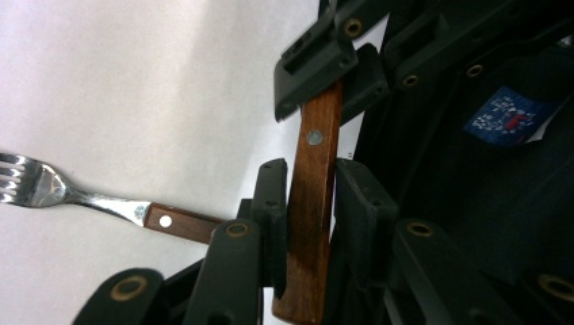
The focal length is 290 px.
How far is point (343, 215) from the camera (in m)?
0.085
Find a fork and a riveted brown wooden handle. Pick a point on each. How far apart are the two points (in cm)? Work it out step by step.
Fork: at (34, 186), depth ≈ 14.7 cm
Riveted brown wooden handle: at (192, 226), depth ≈ 15.0 cm
Difference across the image ≈ 8.2 cm
Depth difference = 15.0 − 14.7 = 0.3 cm
Total distance = √(difference across the image² + depth difference²) = √(8.2² + 0.3²) = 8.2 cm
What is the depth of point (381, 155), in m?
0.226
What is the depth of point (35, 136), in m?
0.150
